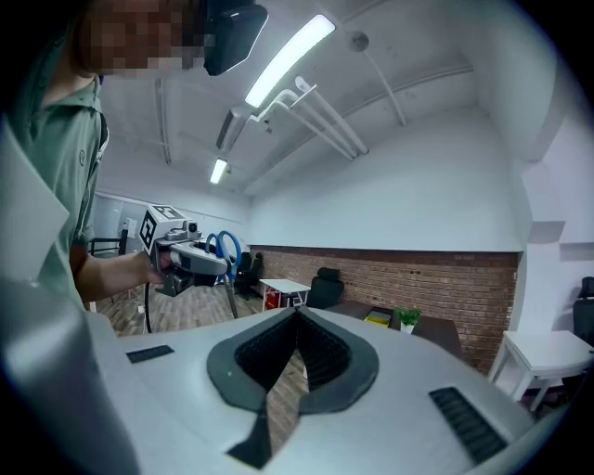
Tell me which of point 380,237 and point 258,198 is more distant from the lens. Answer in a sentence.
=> That would be point 258,198.
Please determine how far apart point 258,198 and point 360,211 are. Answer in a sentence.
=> That's roughly 2.65 meters.
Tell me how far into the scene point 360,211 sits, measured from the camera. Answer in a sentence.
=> It's 1.33 meters away.
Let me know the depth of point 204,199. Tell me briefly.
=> About 3.32 meters.
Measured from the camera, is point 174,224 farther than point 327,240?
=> Nope.
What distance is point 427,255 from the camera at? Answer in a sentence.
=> It's 0.90 meters away.
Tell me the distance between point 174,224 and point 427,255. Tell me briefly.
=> 1.48 meters
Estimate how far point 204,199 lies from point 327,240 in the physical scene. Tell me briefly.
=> roughly 3.44 meters
